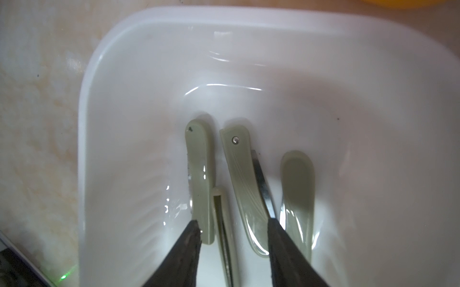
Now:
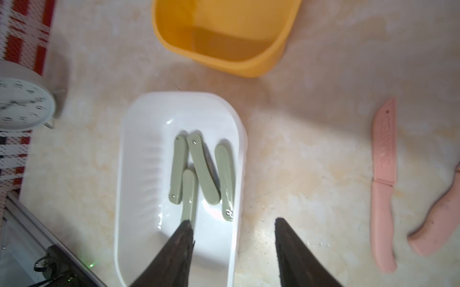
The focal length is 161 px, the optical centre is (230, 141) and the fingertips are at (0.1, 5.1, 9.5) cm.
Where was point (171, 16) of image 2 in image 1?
out of view
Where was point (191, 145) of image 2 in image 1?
[228, 146]
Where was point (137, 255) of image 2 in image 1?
out of view
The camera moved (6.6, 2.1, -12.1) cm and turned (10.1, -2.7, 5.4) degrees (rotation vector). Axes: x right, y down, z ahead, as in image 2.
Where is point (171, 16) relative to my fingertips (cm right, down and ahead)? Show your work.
Same point in image 1: out of view, so can't triangulate
Depth by eye ≈ 20.8 cm
Right of the camera ≈ -7.6 cm
Down from the camera ≈ -15.2 cm
Offset = (right, down, depth) - fingertips = (-7.6, -15.2, 20.8) - (0.1, 5.1, 9.5) = (-7.7, -20.3, 11.3) cm
Would the fingertips close on that exact spot? no
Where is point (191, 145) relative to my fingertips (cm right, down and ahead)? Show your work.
Same point in image 1: (228, 146)
Lens distortion: small
Without the rotation = (228, 146) rotated by (-10.1, 2.7, -5.4) degrees = (237, 175)
Shift in x = 237 - 191 = 46 px
Pixels from centre = 237 - 230 = 7 px
Depth = (focal length × move right - pixels from centre × move ahead) / shift = (161 × 6.6 - 7 × (-12.1)) / 46 = (1062.6 - (-84.7)) / 46 = 1147.3 / 46 = 24.9 cm
Right of the camera = (x - centre x) × depth / focal length = (191 - 230) × 24.9 / 161 = -6.0 cm
Down from the camera = (y - centre y) × depth / focal length = (145 - 141) × 24.9 / 161 = 0.6 cm
Offset = (right, down, depth) - fingertips = (-6.0, 0.6, 24.9) - (0.1, 5.1, 9.5) = (-6.1, -4.5, 15.4) cm
Would the fingertips close on that exact spot? no
